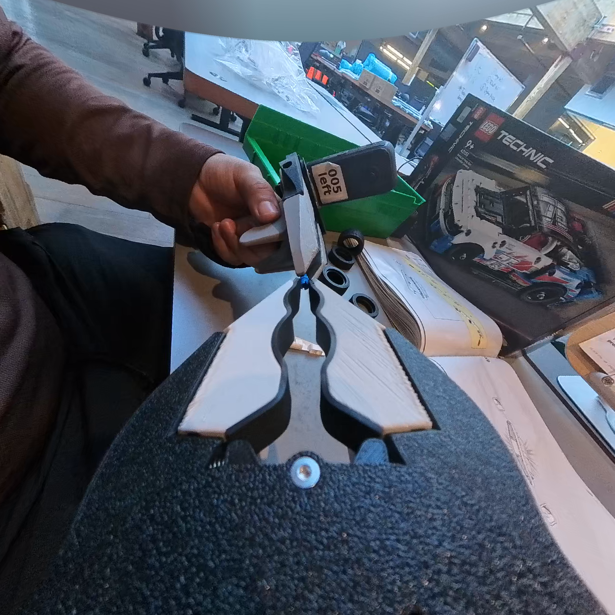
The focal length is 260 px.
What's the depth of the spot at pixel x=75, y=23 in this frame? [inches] Approximately 107.0 in
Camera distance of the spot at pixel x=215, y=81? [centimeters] Approximately 51.3 cm
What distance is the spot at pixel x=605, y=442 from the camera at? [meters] Approximately 0.405 m
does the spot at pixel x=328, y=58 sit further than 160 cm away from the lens Yes
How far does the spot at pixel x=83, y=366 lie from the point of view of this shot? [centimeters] Approximately 26.5 cm
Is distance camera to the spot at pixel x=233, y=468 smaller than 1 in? No
